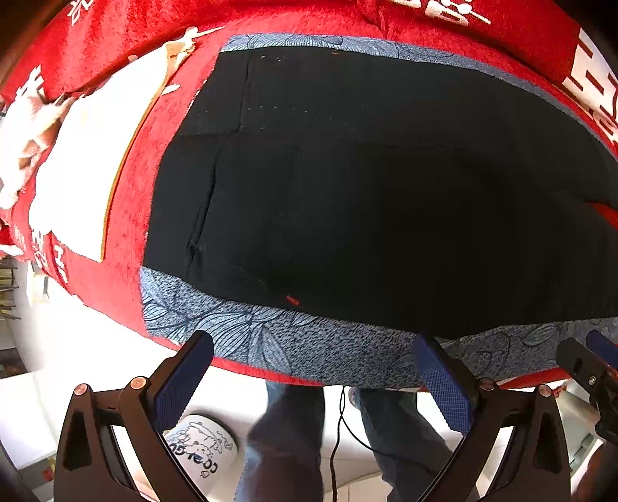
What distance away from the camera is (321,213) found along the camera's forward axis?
0.160m

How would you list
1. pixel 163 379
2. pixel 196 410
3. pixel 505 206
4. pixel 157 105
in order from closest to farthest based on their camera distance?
pixel 163 379
pixel 505 206
pixel 157 105
pixel 196 410

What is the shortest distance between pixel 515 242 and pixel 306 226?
0.171 meters

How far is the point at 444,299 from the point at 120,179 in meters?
0.339

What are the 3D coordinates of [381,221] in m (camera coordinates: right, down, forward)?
(0.048, -0.028, 0.156)

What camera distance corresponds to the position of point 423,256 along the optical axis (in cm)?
15.2

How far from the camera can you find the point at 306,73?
174 mm

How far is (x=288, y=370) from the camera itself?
173 mm

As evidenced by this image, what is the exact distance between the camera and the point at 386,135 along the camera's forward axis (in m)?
0.160

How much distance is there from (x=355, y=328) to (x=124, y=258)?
0.240 meters

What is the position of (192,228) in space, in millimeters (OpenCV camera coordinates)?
(-92, -26, 169)

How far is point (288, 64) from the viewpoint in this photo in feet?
0.577

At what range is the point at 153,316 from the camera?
0.177 meters

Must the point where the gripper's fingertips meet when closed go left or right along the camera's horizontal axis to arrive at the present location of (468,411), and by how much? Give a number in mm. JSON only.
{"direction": "right", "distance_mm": 53}

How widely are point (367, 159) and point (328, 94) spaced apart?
75 millimetres

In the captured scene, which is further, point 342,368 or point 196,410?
point 196,410

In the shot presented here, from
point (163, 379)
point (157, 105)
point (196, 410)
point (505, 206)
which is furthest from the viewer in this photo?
point (196, 410)

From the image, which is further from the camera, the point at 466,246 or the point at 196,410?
the point at 196,410

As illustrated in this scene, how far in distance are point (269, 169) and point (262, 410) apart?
73.2cm

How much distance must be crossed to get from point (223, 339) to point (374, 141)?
0.192 meters

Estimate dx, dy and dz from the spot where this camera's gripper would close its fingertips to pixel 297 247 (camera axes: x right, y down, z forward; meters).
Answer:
(-0.008, -0.045, 0.032)

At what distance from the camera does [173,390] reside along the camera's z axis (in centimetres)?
6.7

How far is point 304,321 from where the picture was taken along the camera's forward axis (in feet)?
0.544

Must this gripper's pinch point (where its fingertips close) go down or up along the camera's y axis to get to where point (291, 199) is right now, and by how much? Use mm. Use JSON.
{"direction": "up", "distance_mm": 79}

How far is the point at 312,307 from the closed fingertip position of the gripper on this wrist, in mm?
35

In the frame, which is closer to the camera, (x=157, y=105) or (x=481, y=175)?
(x=481, y=175)

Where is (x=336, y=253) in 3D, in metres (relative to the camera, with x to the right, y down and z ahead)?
(0.017, -0.006, 0.159)
